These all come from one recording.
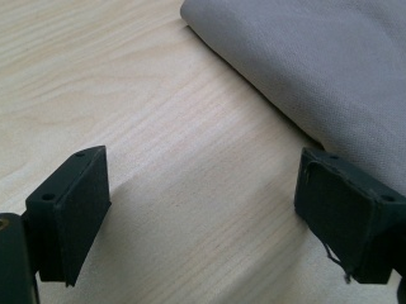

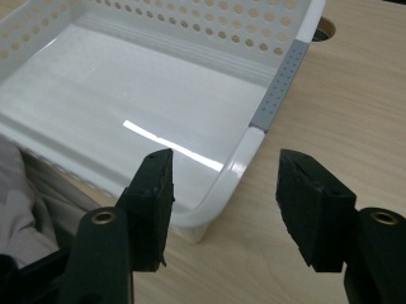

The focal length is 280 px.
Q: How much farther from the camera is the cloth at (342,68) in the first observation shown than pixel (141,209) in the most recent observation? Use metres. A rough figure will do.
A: 0.04
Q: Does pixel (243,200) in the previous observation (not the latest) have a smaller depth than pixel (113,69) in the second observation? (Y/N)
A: Y
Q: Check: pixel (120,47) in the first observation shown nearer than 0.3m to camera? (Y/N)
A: Y
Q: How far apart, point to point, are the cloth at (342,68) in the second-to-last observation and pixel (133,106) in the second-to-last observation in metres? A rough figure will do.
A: 0.09
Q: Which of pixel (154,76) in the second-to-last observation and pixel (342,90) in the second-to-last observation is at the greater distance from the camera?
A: pixel (154,76) in the second-to-last observation
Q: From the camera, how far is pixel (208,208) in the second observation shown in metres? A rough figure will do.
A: 0.13
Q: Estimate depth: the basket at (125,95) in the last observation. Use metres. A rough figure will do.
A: 0.28
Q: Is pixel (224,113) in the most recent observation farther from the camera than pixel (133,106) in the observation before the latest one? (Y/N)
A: Y
